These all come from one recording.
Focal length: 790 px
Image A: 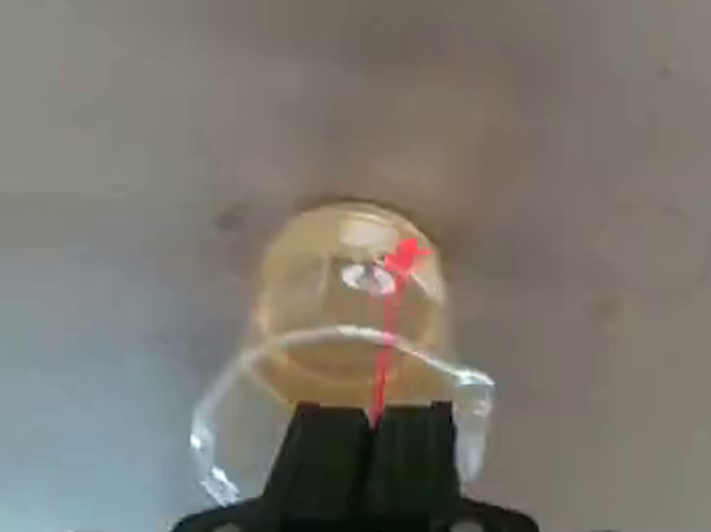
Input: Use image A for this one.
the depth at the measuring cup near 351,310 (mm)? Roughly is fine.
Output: Maybe 231mm.
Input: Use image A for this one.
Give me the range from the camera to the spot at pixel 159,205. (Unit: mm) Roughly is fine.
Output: I'd say 292mm.
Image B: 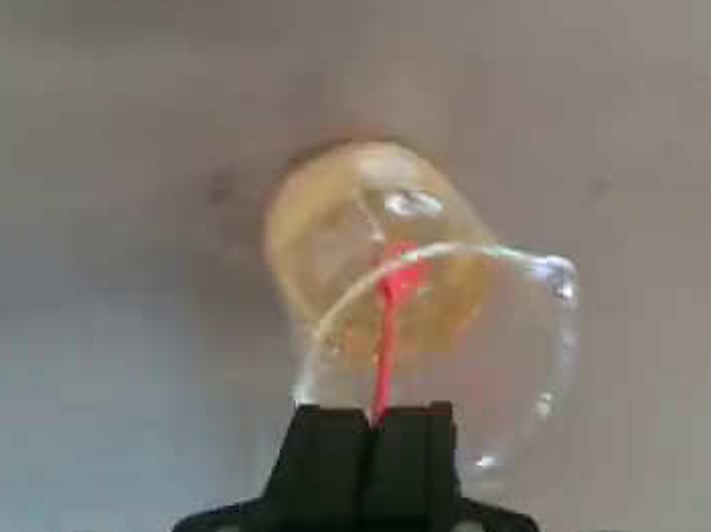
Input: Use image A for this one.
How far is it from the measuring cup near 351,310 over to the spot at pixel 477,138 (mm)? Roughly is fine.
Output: roughly 84mm
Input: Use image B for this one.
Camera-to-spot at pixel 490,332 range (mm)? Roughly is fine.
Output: Around 252mm.
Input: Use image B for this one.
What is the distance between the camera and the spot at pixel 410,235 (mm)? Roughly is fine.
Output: 216mm from the camera.
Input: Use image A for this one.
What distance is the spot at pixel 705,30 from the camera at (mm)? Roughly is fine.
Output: Roughly 250mm.
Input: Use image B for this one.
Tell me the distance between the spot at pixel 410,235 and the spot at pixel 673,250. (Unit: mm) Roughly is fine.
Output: It comes to 166mm.
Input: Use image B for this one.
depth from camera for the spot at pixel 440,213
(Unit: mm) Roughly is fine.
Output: Close to 223mm.
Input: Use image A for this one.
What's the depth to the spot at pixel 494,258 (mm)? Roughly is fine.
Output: The camera is 296mm from the spot at pixel 494,258.
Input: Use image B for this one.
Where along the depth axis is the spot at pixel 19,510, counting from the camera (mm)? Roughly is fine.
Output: Around 319mm.
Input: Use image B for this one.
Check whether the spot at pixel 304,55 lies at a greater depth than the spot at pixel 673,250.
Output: no
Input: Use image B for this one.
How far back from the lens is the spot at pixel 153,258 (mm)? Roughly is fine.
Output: Approximately 280mm.
